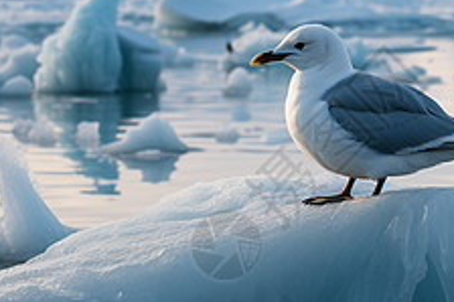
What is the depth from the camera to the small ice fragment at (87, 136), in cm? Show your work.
Edge pixels: (87, 121), (87, 151)
Physical size parallel to the image plane ~ 24.7 cm
Size in the image = 151 - 121 = 30 px
Focal length ~ 1260 px
Depth = focal length * physical size / size in the image = 1260 * 24.7 / 30 = 1037.4 cm
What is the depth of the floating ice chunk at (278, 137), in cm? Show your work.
Edge pixels: (261, 139), (290, 137)
Physical size parallel to the image plane ~ 24.8 cm
Size in the image = sqrt((290 - 261)**2 + (139 - 137)**2) = 29 px
Depth = focal length * physical size / size in the image = 1260 * 24.8 / 29 = 1077.5 cm
